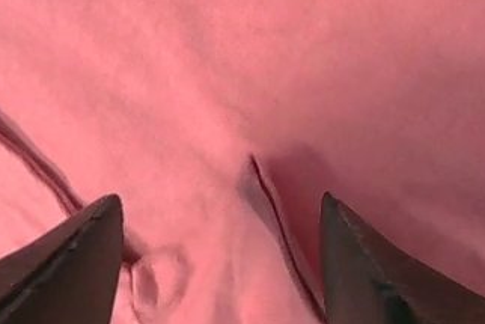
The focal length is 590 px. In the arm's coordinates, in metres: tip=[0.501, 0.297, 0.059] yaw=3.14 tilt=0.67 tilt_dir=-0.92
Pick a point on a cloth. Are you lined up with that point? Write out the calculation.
Cloth: pixel (216, 2)
Where the gripper would land if lowered straight down: (277, 157)
Offset right in the picture ≈ -0.019 m
Offset up in the picture ≈ 0.046 m
Picture right, in the arm's axes = (cos(yaw), sin(yaw)) = (cos(3.14), sin(3.14)) = (-1.000, 0.002)
Picture up, in the arm's axes = (-sin(yaw), cos(yaw)) = (-0.002, -1.000)
Move = offset right × picture right + offset up × picture up = -0.019 × (-1.000, 0.002) + 0.046 × (-0.002, -1.000) = (0.019, -0.046) m
New position = tip + move = (0.501, 0.297) + (0.019, -0.046) = (0.520, 0.251) m
Distance to move = √(0.019² + (-0.046)²) = 0.050 m
Lined up (within 0.02 m)? 0.050 ≥ 0.02, so no
